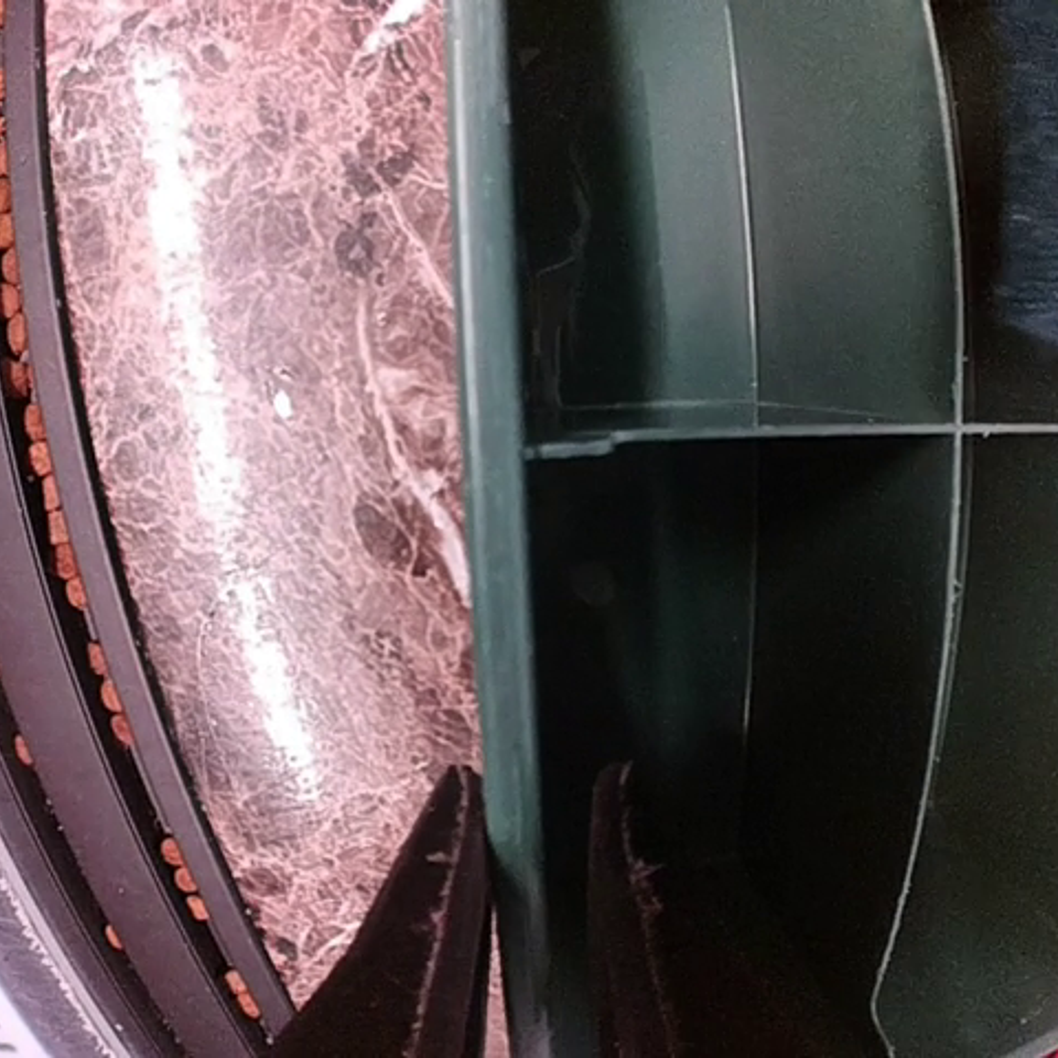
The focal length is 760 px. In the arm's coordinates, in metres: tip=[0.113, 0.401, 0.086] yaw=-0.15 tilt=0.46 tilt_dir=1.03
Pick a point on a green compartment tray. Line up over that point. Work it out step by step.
Green compartment tray: pixel (898, 583)
Where the gripper would land: (545, 800)
Offset right in the image ≈ 0.058 m
Offset up in the image ≈ 0.018 m
Image right, in the arm's axes = (cos(yaw), sin(yaw)) = (cos(-0.15), sin(-0.15)) = (0.989, -0.149)
Image up, in the arm's axes = (-sin(yaw), cos(yaw)) = (0.149, 0.989)
Move = offset right * image right + offset up * image up = 0.058 * (0.989, -0.149) + 0.018 * (0.149, 0.989) = (0.060, 0.009) m
Target = tip + move = (0.113, 0.401) + (0.060, 0.009) = (0.173, 0.410) m
Distance to move = sqrt(0.060^2 + 0.009^2) = 0.061 m
Lined up to begin with (within 0.02 m)? 0.061 >= 0.02, so no
